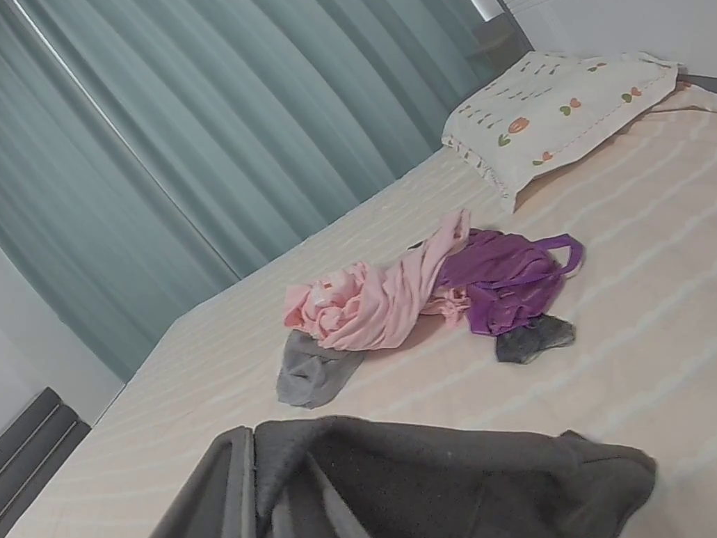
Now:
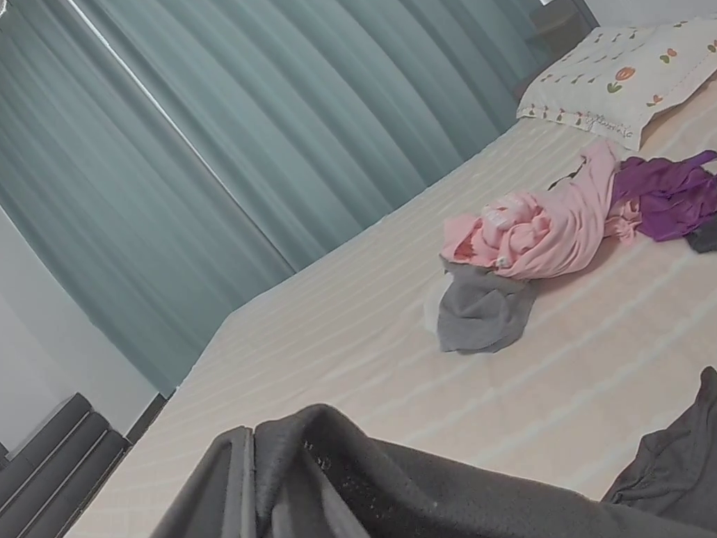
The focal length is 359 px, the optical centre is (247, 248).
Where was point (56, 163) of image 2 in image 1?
[20, 171]
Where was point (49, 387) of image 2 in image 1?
[22, 381]
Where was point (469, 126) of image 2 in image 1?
[405, 144]
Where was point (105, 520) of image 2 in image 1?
[47, 506]
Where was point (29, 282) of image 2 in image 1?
[0, 282]
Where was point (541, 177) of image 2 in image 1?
[418, 229]
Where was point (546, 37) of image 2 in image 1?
[488, 54]
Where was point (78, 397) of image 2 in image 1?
[48, 390]
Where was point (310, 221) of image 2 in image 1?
[252, 231]
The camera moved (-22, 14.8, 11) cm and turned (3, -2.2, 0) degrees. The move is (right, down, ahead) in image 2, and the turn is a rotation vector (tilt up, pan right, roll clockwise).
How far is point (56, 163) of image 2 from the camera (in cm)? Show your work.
Same point in image 1: (20, 171)
Lens distortion: too large to triangulate
Depth ≈ 218.0 cm
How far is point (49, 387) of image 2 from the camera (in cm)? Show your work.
Same point in image 1: (22, 381)
Lens distortion: too large to triangulate
Depth ≈ 238.7 cm
